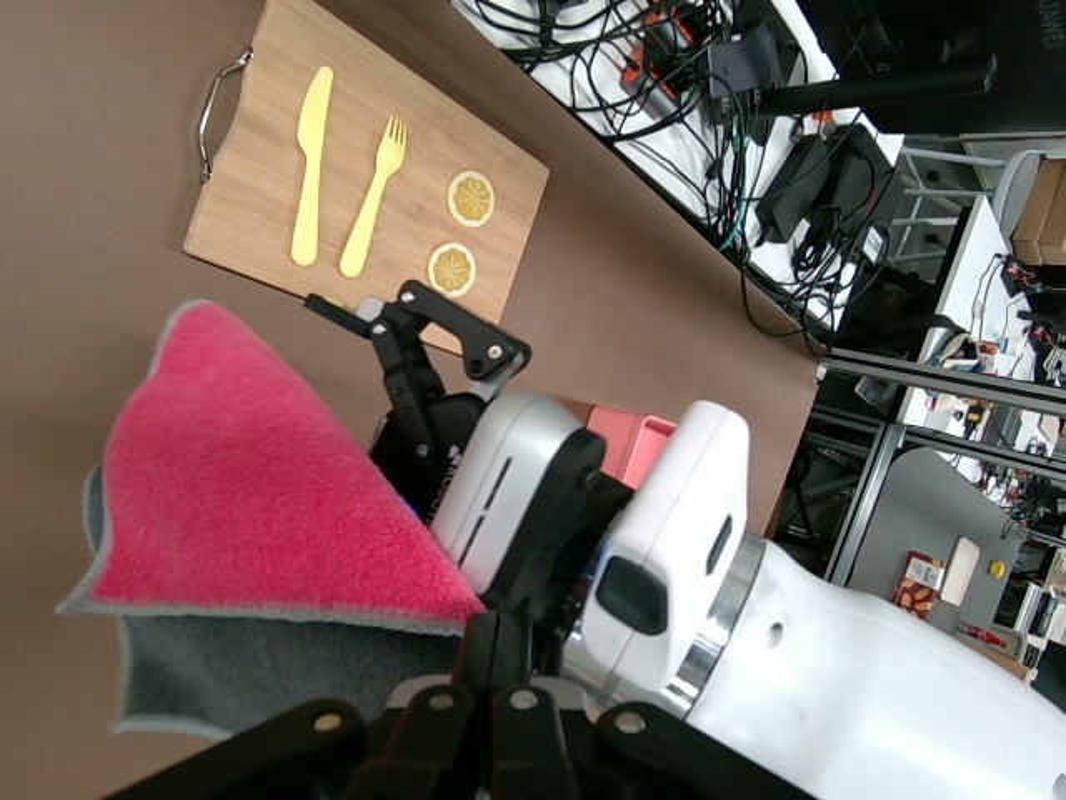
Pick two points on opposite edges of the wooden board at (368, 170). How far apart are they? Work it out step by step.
Actual size: about 33.8 cm
Edge pixels: (231, 123), (529, 225)
Apparent size = sqrt((529 - 231)^2 + (225 - 123)^2) = 315 px
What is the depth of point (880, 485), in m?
1.911
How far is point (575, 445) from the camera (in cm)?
20.3
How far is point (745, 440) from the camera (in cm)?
22.0
